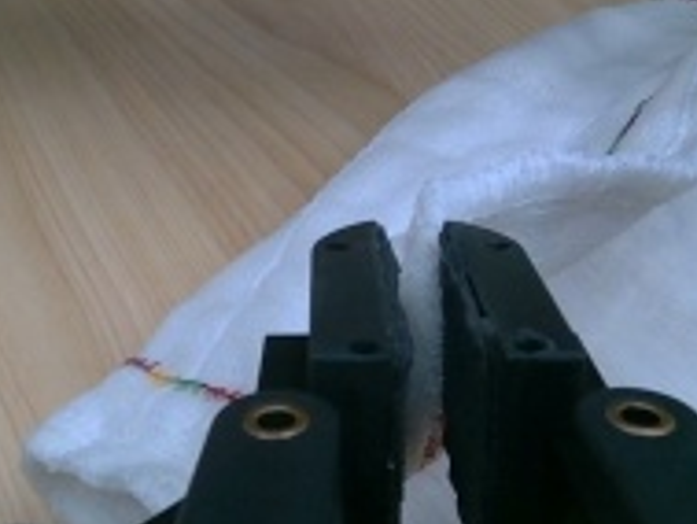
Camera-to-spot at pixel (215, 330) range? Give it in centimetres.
19.5

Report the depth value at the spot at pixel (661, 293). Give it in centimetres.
23.3

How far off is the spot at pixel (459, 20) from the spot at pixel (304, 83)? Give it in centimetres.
7.5

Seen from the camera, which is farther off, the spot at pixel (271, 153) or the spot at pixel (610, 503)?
spot at pixel (271, 153)

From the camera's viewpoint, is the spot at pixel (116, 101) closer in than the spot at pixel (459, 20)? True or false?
true

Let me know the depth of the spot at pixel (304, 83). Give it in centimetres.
26.8

